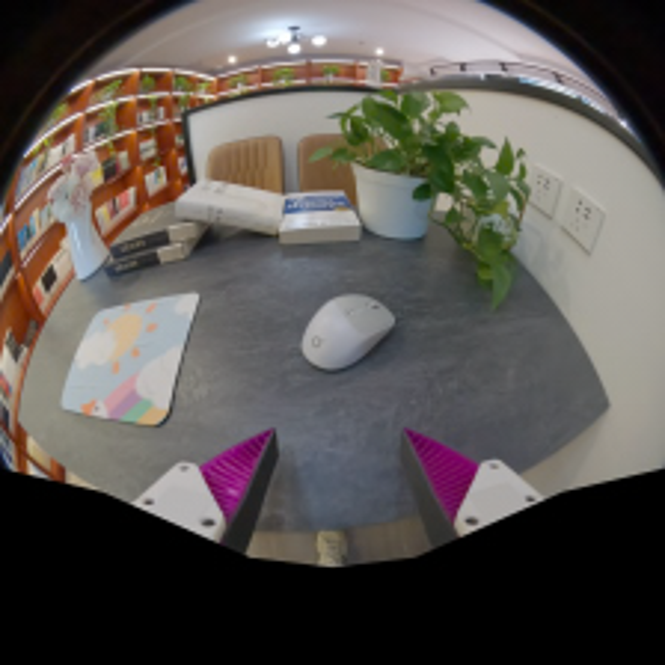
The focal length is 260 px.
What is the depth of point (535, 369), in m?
0.25
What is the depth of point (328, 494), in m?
0.18
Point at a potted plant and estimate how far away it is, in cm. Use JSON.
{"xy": [405, 149], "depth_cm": 27.8}
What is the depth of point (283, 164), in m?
1.08
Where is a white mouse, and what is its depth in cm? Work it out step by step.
Location: (345, 328)
Edge pixels: (321, 308), (365, 352)
Size in the image = sqrt((365 - 321)^2 + (352 - 308)^2) = 62 px
Real size ≈ 6.2 cm
Distance from the camera = focal length * real size / size in the image = 260 * 6.2 / 62 = 26.0 cm
